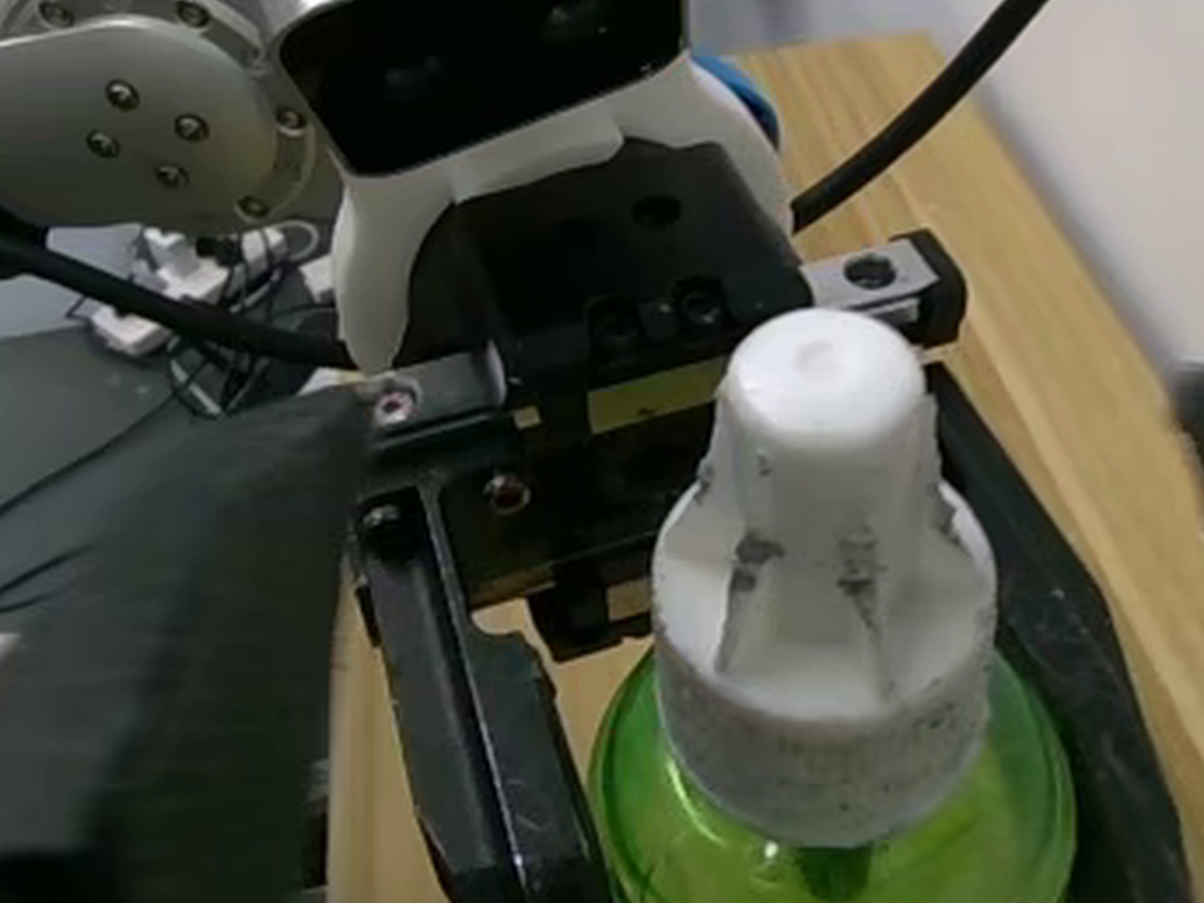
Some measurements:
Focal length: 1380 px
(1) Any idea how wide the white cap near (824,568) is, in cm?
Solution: roughly 2.6 centimeters
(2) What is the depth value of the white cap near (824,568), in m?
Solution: roughly 0.100 meters
